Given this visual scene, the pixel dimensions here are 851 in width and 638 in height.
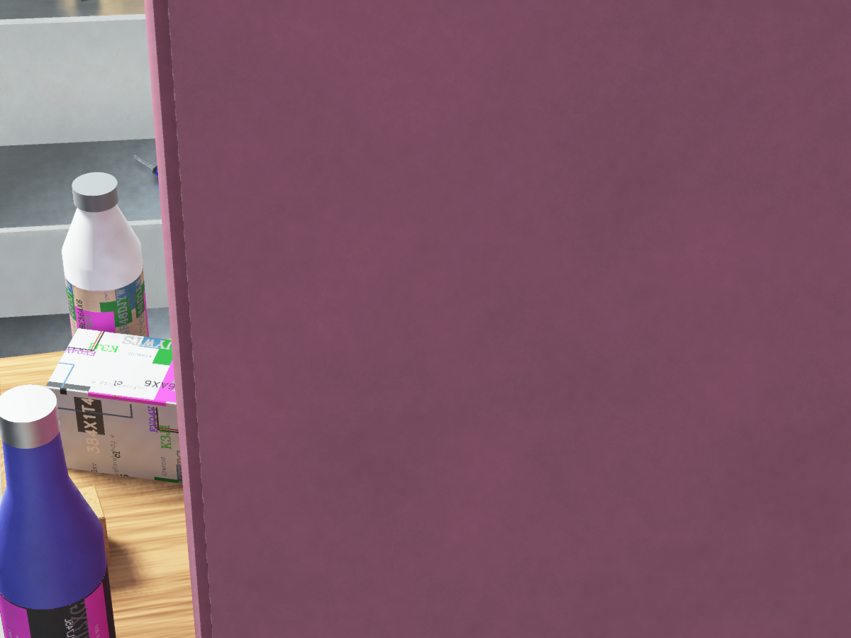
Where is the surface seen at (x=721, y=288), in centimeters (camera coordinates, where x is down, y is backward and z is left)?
(-0.9, -47.0, -8.4)

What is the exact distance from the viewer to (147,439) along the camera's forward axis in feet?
3.62

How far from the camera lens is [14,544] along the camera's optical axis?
2.805 feet

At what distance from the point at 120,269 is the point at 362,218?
71.4 centimetres

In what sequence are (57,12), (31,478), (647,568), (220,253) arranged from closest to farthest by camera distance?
(220,253) < (647,568) < (31,478) < (57,12)

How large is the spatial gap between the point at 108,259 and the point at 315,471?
0.66 metres

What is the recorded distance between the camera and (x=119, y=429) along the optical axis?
110.2 centimetres

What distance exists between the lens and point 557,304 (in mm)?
463

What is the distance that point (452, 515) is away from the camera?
0.50 metres

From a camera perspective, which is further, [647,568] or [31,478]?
[31,478]

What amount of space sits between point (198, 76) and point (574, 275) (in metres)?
0.12

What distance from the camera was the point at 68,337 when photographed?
2.45 m

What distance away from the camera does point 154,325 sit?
2.48 m

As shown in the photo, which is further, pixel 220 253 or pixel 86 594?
pixel 86 594

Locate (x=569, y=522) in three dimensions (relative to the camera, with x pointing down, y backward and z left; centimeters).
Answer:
(6.3, -51.5, -4.5)

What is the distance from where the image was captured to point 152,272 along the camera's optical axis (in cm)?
260.0

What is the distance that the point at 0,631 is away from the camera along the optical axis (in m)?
1.99

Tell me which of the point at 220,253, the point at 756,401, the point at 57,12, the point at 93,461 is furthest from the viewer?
the point at 57,12

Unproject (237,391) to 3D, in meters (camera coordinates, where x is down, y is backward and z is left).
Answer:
(0.020, -0.461, 0.053)

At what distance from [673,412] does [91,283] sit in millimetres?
698

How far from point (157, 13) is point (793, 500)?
259 millimetres

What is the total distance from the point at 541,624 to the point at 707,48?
209 mm

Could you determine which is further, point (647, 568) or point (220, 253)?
point (647, 568)
